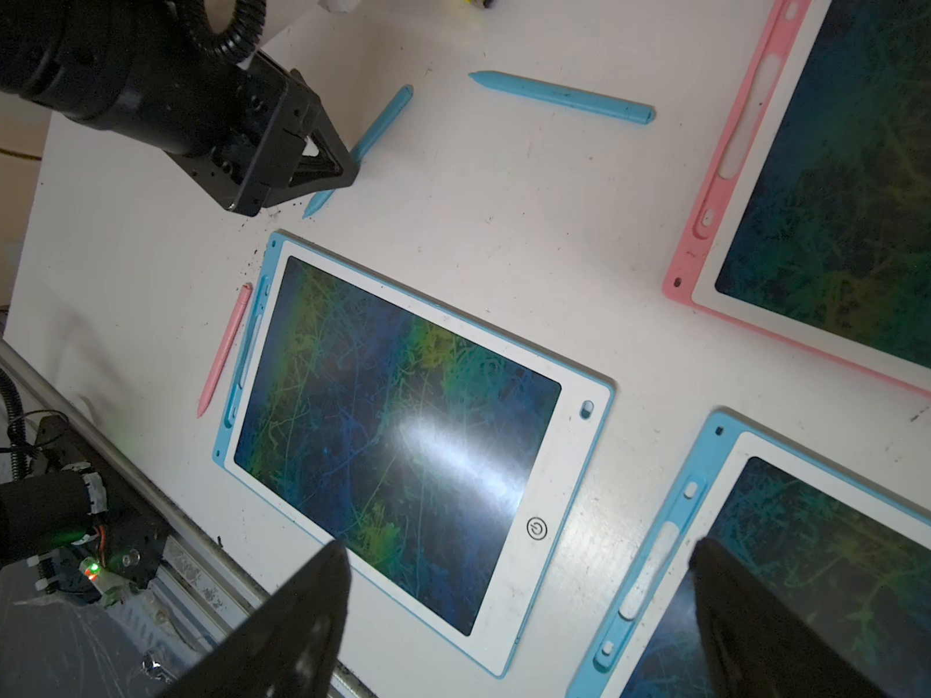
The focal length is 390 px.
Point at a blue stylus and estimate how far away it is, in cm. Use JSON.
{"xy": [562, 95], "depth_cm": 23.6}
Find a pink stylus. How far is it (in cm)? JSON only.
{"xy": [245, 292], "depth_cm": 32.2}
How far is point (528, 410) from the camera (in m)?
0.24
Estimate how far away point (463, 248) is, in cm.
25.7
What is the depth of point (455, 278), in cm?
25.8
